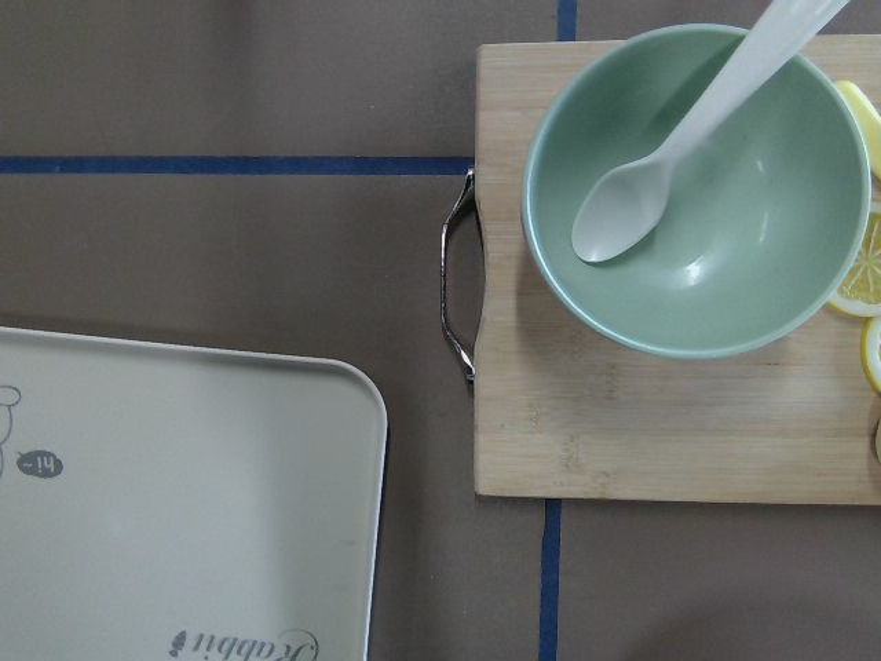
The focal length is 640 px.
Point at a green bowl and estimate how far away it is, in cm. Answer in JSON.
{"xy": [753, 244], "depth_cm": 29.3}
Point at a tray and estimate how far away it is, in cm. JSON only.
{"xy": [190, 489], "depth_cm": 36.7}
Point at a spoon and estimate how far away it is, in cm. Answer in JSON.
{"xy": [625, 205], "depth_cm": 29.5}
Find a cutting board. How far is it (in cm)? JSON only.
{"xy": [582, 416], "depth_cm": 33.5}
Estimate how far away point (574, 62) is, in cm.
33.0
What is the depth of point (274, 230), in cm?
35.9
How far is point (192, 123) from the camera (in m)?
0.361
